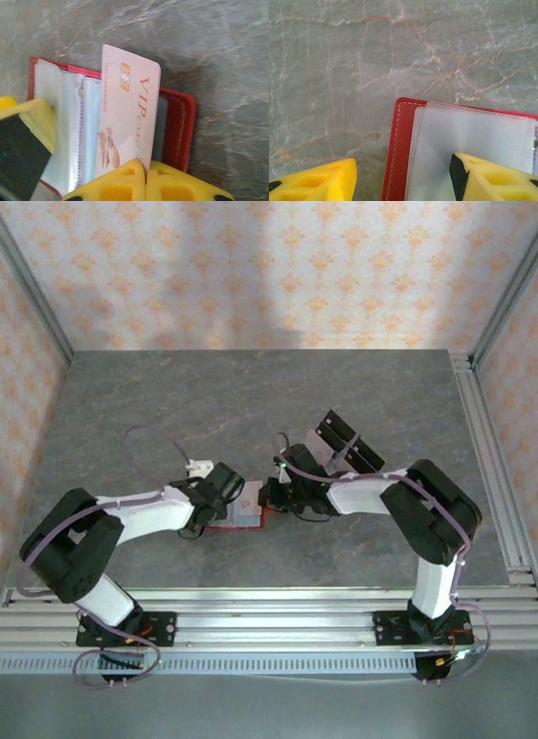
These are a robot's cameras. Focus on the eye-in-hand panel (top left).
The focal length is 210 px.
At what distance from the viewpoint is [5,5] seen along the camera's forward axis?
227 millimetres

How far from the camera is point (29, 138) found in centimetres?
13.5

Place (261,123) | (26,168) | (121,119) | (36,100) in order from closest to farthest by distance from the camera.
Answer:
(261,123) → (121,119) → (26,168) → (36,100)

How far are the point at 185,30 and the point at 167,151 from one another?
0.174 ft

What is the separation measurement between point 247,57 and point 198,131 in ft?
0.114

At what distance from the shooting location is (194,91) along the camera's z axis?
0.086m

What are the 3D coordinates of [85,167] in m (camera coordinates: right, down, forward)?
(-0.032, 0.044, 0.142)

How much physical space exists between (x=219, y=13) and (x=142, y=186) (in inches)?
2.61

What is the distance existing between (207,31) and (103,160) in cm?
8.8

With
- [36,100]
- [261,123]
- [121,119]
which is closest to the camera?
[261,123]

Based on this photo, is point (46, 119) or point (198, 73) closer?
point (198, 73)

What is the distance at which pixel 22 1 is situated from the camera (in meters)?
0.196

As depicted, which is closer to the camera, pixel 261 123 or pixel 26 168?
pixel 261 123

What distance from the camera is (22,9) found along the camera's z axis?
7.82 inches

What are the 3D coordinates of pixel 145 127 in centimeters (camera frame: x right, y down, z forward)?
(0.5, 1.1, 8.6)

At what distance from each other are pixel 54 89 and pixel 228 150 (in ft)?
0.412

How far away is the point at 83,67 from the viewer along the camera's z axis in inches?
5.52

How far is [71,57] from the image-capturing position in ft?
0.489

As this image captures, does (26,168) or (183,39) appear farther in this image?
(26,168)

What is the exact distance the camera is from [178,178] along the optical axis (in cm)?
7.4

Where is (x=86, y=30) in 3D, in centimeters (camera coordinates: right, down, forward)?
(-3.0, -4.3, 13.3)

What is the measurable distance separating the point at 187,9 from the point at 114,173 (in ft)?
0.230

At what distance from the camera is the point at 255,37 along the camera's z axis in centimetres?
6.8
